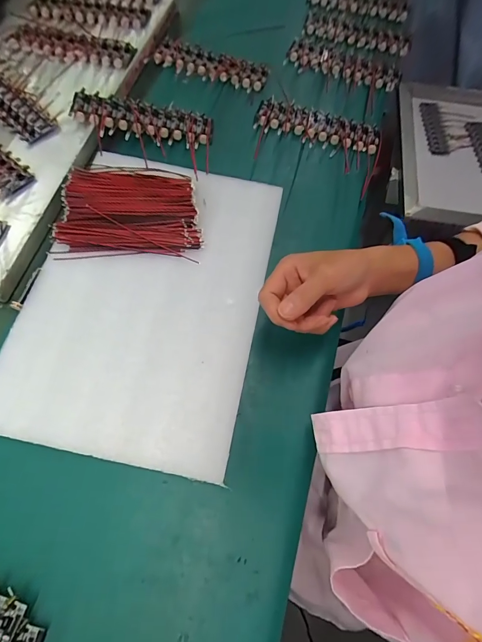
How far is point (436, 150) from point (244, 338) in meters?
0.79

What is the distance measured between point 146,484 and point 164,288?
0.18 meters

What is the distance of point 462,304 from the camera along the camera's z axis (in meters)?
0.24

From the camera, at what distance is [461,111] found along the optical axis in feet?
2.97

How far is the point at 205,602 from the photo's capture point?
26.9cm

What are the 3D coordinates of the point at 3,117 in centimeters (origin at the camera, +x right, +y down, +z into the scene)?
(-27.6, -23.7, 41.7)

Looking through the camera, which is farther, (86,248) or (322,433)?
(86,248)

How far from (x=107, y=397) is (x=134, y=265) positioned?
133 millimetres

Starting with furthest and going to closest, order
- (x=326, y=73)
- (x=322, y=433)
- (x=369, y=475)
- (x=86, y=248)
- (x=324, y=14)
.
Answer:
(x=324, y=14) > (x=326, y=73) > (x=86, y=248) > (x=322, y=433) > (x=369, y=475)

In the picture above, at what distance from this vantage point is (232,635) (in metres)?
0.26

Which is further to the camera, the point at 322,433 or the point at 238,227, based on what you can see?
the point at 238,227

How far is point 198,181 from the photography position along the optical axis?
395mm

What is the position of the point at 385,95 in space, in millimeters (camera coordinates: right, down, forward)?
(204, -319, 507)

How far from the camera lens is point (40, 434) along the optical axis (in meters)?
0.30

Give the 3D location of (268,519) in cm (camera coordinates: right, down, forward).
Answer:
(2.2, 15.9, 28.7)

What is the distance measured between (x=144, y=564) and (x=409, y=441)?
21.9 centimetres

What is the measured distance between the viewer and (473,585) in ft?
0.57

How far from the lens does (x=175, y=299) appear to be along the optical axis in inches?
13.90

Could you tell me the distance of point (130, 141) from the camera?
1.350ft

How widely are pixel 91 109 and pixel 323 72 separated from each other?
1.080 feet

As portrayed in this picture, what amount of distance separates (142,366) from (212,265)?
0.12 meters

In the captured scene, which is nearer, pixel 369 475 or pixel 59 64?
pixel 369 475

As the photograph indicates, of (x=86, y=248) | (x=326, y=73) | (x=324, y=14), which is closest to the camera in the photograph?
(x=86, y=248)
